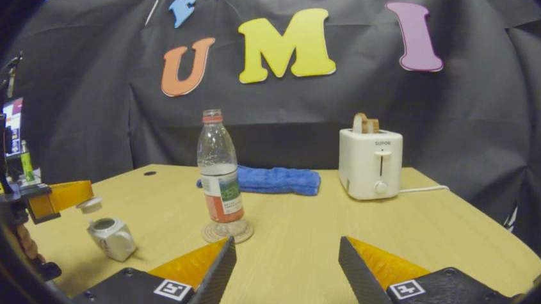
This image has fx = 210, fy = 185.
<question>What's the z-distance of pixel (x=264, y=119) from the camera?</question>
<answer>28.0 inches.</answer>
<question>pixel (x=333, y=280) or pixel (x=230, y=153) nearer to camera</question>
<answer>Pixel (x=333, y=280).</answer>
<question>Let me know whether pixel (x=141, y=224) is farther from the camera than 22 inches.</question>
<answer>Nope.</answer>
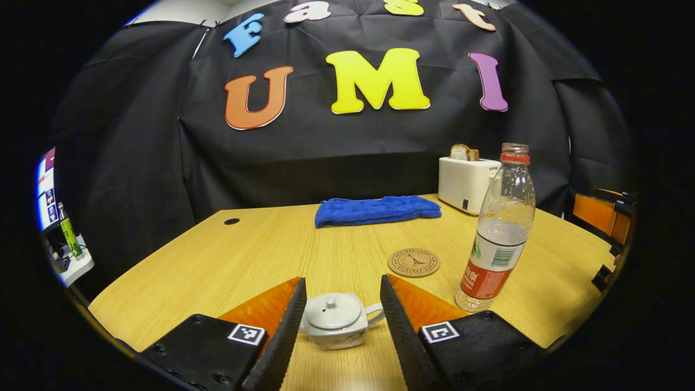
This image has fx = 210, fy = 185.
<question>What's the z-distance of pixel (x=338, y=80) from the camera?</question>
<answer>23.6 inches.</answer>
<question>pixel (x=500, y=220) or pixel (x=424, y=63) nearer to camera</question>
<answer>Pixel (x=500, y=220).</answer>
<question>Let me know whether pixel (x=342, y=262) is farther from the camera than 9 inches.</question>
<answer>Yep.</answer>
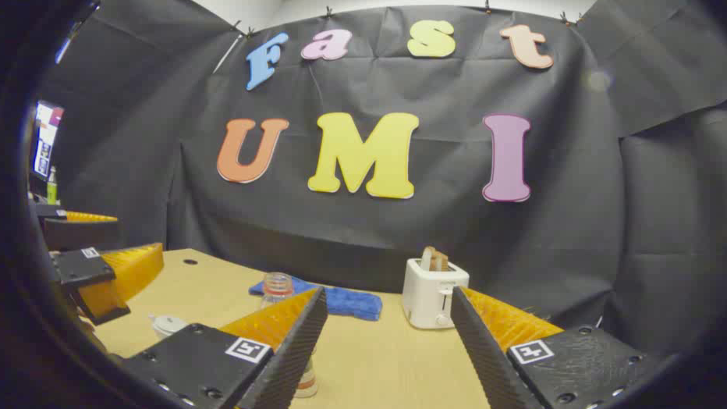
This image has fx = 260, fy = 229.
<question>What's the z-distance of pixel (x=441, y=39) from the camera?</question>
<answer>32.8 inches.</answer>
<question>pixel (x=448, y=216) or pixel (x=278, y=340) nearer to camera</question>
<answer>Pixel (x=278, y=340).</answer>
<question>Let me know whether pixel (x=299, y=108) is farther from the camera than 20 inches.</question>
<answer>Yep.</answer>
